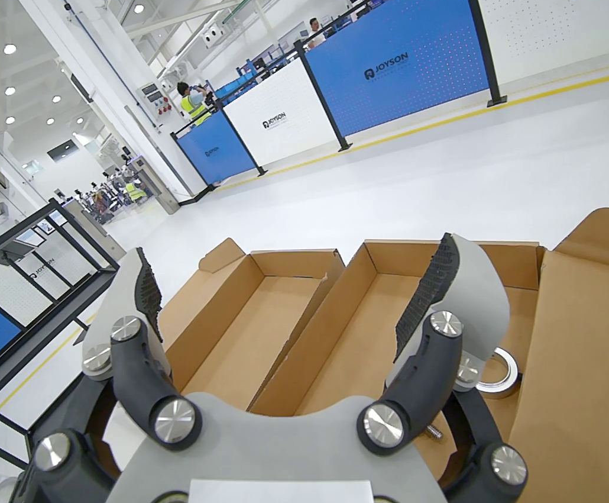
Of the surface at column 32, row 350 and the surface at column 222, row 45, the lower depth value goes to the surface at column 32, row 350.
The depth of the surface at column 171, row 195 is 4.47 m.
The camera sees the surface at column 362, row 202 at a depth of 2.04 m.
The surface at column 0, row 158 lies at roughly 4.24 m from the camera.
As for the surface at column 224, row 451 and the surface at column 133, row 134, the farther away is the surface at column 133, row 134.
From the surface at column 0, row 158 to the surface at column 32, row 350 it is 5.52 m.
